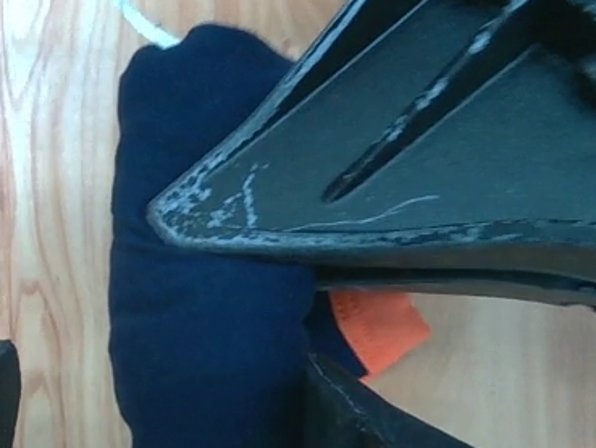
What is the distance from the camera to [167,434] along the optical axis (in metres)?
0.132

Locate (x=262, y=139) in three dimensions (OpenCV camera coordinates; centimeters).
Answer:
(-0.8, -1.6, 14.0)

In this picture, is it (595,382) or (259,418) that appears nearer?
(259,418)

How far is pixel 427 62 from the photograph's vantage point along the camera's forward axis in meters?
0.134

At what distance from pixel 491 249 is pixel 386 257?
0.018 meters

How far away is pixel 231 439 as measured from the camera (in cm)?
13.2

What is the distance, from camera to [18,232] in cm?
16.9

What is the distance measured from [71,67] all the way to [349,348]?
4.00 inches

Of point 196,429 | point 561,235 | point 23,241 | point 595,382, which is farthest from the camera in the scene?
point 595,382

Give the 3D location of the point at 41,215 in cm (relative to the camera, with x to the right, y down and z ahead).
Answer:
(-6.6, -0.2, 17.1)

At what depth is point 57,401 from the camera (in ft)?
0.552

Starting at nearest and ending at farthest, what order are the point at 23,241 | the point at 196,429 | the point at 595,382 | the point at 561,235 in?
1. the point at 561,235
2. the point at 196,429
3. the point at 23,241
4. the point at 595,382

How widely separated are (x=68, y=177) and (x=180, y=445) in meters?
0.079

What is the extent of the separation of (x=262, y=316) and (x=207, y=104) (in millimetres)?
46

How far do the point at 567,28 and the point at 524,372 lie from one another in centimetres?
12.1

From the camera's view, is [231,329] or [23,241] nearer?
[231,329]

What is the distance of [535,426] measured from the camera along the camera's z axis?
0.212 meters

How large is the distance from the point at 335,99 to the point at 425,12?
0.073 feet

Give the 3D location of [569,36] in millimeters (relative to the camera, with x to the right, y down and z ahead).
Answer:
(41, -29, 119)

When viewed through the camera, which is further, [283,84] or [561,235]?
[283,84]

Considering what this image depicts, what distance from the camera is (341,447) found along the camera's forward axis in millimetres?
105

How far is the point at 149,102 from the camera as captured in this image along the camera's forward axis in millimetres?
147

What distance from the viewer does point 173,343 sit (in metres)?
0.134
